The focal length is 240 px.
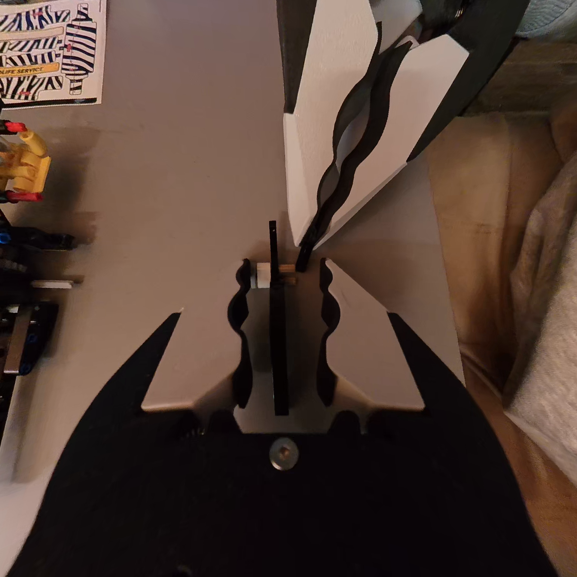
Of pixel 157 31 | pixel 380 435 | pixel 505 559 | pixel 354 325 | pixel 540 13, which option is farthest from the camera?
pixel 157 31

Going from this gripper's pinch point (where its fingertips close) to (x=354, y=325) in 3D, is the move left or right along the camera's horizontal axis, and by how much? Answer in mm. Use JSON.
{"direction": "right", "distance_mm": 24}

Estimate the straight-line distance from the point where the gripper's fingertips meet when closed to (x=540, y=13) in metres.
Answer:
0.226

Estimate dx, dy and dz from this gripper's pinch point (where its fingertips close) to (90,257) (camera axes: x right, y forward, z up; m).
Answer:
(-0.126, 0.002, 0.005)

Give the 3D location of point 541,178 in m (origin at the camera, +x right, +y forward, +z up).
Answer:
(0.209, 0.200, 0.091)

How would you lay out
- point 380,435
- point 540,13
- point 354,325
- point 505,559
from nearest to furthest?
point 505,559
point 380,435
point 354,325
point 540,13

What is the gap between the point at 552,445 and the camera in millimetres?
126

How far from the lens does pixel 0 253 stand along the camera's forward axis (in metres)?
0.136

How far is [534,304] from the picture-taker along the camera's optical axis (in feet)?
0.561

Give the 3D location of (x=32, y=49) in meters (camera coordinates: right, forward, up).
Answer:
(-0.200, 0.189, 0.187)

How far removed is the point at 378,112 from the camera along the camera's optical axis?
0.108 metres

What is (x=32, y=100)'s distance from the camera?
0.179 metres

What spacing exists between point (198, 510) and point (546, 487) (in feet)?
0.778

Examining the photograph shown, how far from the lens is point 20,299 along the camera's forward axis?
0.137m

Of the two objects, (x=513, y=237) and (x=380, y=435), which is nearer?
(x=380, y=435)

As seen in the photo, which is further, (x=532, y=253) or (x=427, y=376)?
(x=532, y=253)

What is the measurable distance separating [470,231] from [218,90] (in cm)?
22.9

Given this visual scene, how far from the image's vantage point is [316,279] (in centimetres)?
15.2

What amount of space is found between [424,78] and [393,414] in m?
0.124

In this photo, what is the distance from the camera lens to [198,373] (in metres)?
0.071

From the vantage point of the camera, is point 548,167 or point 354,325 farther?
point 548,167

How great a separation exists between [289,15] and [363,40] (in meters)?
0.027

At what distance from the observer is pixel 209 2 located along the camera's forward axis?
19.9cm

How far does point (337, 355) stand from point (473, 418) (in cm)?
3.7

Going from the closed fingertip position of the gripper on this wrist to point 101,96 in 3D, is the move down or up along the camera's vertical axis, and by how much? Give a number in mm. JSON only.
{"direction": "up", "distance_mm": 128}

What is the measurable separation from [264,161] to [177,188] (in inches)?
2.46

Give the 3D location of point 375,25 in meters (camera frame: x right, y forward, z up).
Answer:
(0.031, 0.085, 0.093)
